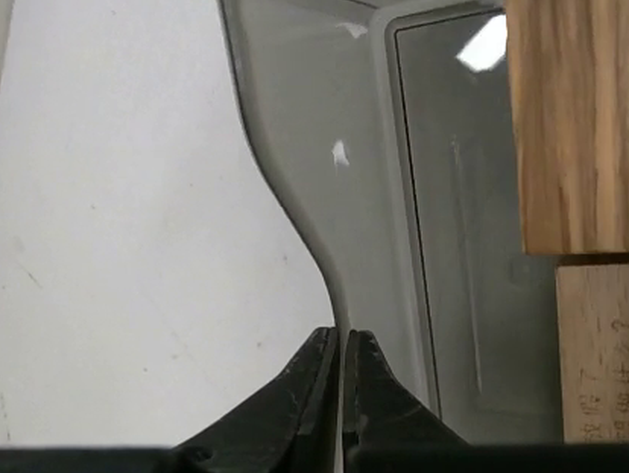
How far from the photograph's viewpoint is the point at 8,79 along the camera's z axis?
331 millimetres

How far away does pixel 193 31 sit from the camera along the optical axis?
23.2 centimetres

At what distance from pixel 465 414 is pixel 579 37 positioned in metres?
0.119

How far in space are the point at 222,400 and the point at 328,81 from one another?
0.533 feet

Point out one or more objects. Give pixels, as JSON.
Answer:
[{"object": "bin", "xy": [315, 116]}]

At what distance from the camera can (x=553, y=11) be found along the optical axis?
0.120m

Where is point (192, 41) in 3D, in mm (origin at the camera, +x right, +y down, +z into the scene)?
(-46, -73, 233)

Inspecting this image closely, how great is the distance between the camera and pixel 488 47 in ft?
0.522

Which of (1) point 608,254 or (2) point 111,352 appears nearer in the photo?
(1) point 608,254

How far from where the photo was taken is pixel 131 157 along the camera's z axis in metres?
0.277

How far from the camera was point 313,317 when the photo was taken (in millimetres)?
226

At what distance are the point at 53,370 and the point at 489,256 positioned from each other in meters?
0.318

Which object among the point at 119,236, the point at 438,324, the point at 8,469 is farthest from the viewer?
the point at 119,236

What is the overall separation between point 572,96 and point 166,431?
27.3 centimetres

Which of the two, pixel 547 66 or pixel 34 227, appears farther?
pixel 34 227

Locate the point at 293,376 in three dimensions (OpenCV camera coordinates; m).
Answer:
(-0.004, 0.025, 0.107)

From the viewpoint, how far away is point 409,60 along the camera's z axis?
0.175 meters

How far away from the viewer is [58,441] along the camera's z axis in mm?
415
